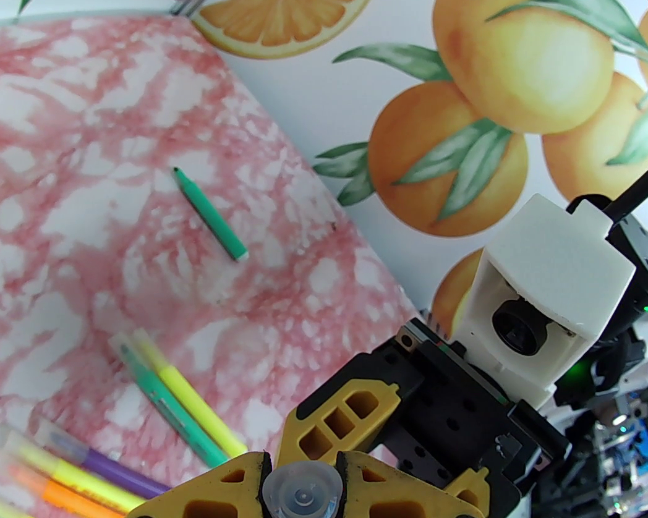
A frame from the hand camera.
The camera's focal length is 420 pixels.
[INFO] depth to point (183,10) (centimetres): 60.8
[INFO] depth to point (586,446) (centimetres): 276.4
[INFO] depth to point (472,106) (centimetres): 59.5
[INFO] depth to point (236,120) (centimetres): 56.5
[INFO] depth to point (370,344) (centimetres): 55.7
